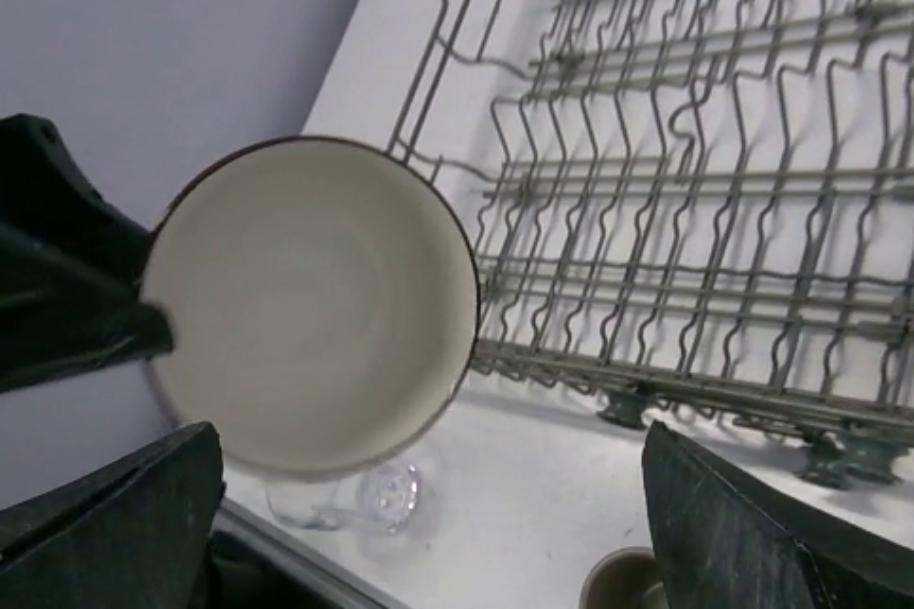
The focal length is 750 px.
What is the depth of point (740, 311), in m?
0.460
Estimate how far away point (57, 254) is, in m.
0.216
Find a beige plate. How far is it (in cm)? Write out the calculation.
Location: (311, 273)
Endpoints: (290, 139), (333, 474)
Size in pixels = sqrt((333 - 290)**2 + (474 - 139)**2) = 338 px
Real size ~ 11.0 cm
Distance = focal length * real size / size in pixels = 750 * 11.0 / 338 = 24.4 cm
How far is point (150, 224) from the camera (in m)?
0.814
